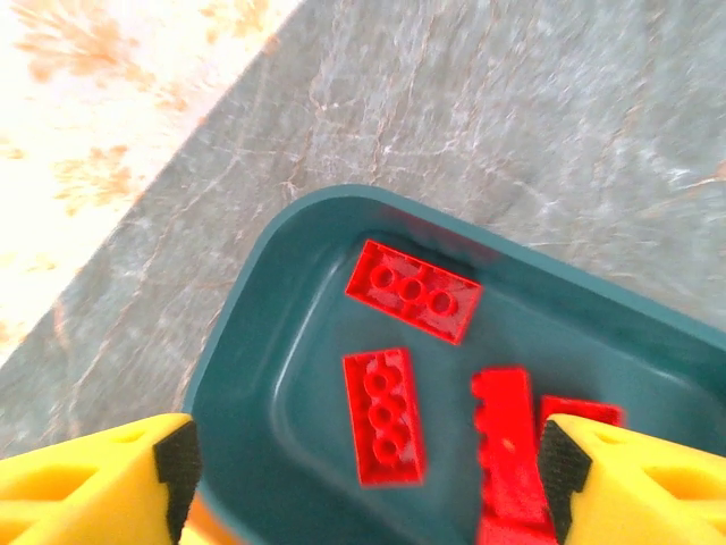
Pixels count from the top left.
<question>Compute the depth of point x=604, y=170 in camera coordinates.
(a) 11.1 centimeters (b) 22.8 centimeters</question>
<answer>b</answer>
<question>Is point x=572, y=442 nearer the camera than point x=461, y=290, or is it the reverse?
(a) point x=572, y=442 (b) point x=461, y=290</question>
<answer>a</answer>
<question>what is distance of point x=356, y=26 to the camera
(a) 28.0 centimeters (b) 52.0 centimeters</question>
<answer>a</answer>
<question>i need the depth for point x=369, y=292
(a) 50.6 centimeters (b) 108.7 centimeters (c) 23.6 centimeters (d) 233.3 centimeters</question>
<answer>c</answer>
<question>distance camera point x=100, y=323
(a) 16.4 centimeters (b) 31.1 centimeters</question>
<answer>b</answer>
